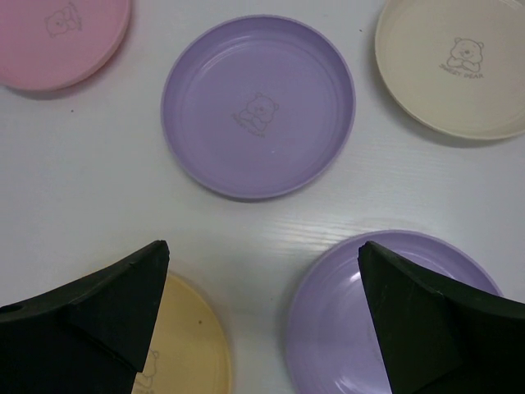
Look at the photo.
the pink plate at (x=55, y=41) offset from gripper (L/R) (inches; use signs: + is right):
-10
the pink plate at (x=55, y=41) ahead of fingertips along the gripper's pointing direction (inches):
13
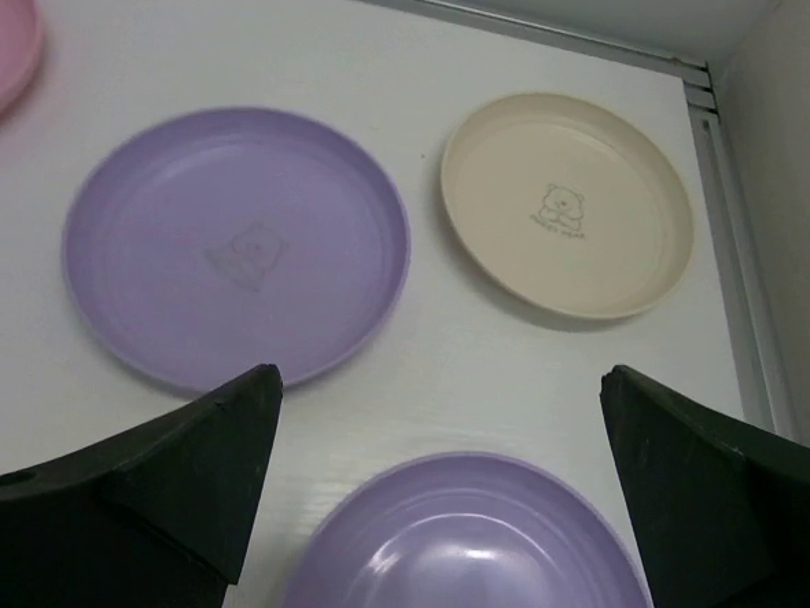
the pink plate at (x=22, y=37) offset from gripper (L/R) (inches; count right as positive):
-11
the pink plate at (x=22, y=37) ahead of fingertips along the gripper's pointing direction (inches):
12
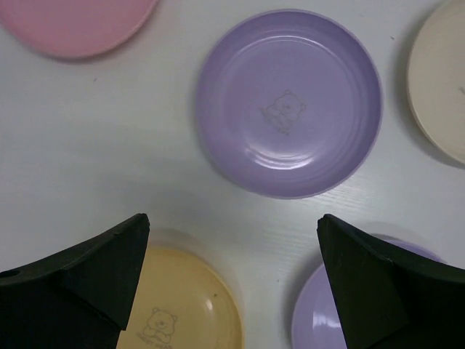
the pink plate at (x=62, y=28) offset from gripper (L/R) (inches; count right as positive):
-8
the pink plate at (x=62, y=28) ahead of fingertips along the gripper's pointing direction (inches):
10
